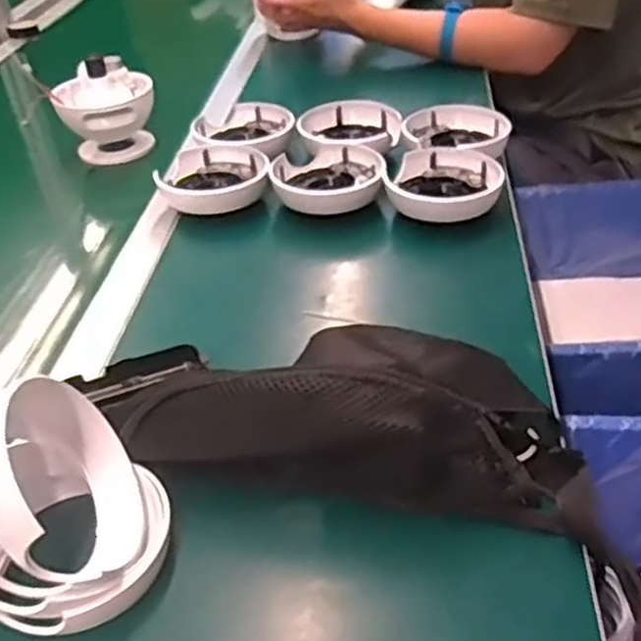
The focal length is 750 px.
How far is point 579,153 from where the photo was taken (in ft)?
4.062

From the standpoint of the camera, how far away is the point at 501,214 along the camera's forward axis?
0.776 meters

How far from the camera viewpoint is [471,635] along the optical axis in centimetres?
39.9

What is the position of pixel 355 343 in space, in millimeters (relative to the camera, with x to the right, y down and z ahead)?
(24, 16, 512)

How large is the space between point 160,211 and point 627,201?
75.7 cm

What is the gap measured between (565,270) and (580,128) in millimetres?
231

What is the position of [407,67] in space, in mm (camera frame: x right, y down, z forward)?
(132, -382, 1165)

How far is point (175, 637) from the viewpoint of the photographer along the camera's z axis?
0.415 m

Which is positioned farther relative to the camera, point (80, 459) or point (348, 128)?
point (348, 128)

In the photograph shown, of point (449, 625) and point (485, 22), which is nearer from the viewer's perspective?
point (449, 625)

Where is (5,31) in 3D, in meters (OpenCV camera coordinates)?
(-0.591, -0.540, 1.474)

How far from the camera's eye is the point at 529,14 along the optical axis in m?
1.067

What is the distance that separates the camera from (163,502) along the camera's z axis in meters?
0.462

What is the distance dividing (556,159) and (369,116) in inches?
18.42

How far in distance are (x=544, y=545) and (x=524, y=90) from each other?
37.84 inches

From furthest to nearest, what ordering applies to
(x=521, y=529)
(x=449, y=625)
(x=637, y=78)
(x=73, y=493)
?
(x=637, y=78)
(x=73, y=493)
(x=521, y=529)
(x=449, y=625)

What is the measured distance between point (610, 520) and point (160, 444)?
535mm

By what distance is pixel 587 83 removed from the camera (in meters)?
1.203

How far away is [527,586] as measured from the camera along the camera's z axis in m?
0.418

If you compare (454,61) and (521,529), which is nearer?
(521,529)

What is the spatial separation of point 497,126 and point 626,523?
0.462 meters

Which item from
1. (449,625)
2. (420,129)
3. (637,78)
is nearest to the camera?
(449,625)

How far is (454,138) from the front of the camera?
2.921ft
